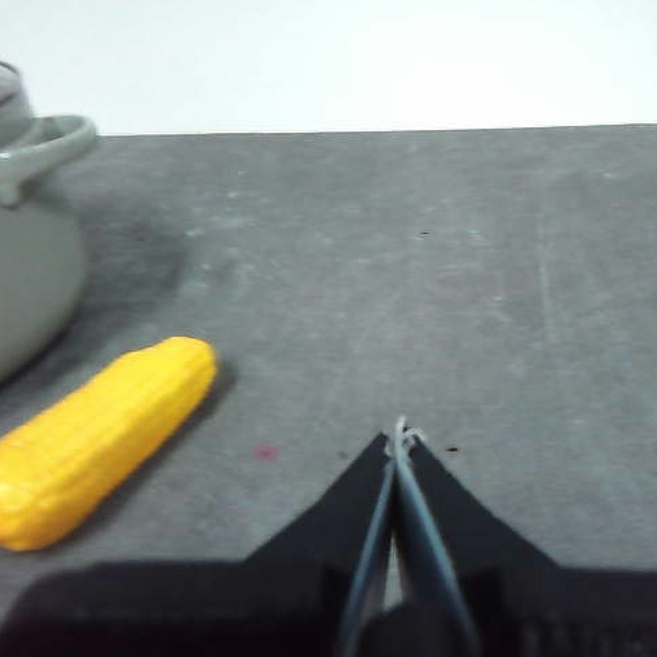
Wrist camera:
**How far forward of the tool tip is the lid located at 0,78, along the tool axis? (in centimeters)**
Around 26.8 cm forward.

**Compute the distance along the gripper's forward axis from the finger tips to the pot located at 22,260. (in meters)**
Around 0.189 m forward.

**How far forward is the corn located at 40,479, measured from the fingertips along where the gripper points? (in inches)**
Roughly 3.3 in.

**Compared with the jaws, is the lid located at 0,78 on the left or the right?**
From what I can see, left.

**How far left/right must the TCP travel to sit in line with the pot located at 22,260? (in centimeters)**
Roughly 19.1 cm left for the pot located at 22,260.

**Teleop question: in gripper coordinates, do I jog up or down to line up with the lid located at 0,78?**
To aim directly at the lid located at 0,78, the end effector must shift, in its own frame, up.

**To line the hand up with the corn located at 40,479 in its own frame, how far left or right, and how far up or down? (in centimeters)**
The in-plane displacement from the gripper axis to the corn located at 40,479 amounts to 13.8 cm left and 6.8 cm down.

